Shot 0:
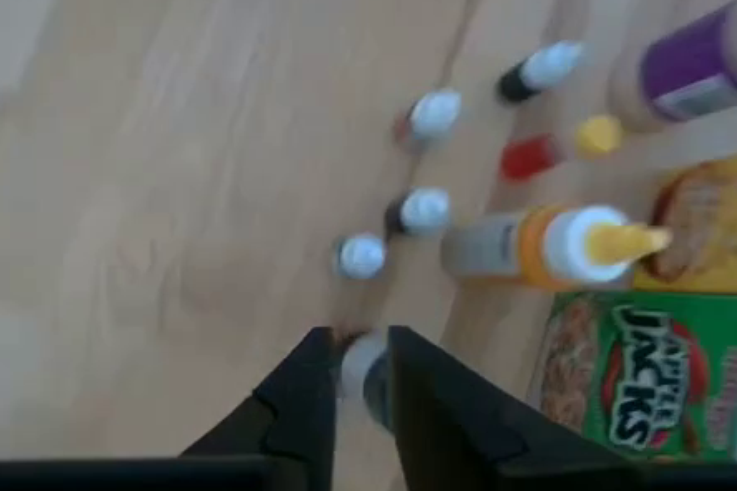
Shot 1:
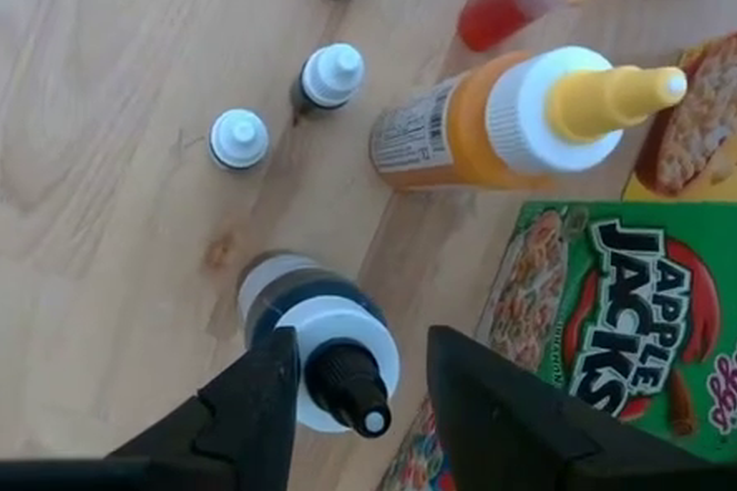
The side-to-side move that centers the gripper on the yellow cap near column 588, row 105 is 44mm right.
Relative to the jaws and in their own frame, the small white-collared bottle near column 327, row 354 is 6mm left, 3mm down and 1mm forward.
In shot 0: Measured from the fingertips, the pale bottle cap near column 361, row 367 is 137mm away.
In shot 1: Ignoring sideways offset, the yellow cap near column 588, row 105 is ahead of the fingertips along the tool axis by 10mm.
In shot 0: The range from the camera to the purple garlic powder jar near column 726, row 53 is 232mm.
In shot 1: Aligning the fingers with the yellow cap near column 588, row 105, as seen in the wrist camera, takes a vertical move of 47mm up.
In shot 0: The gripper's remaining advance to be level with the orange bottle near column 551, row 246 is 87mm.
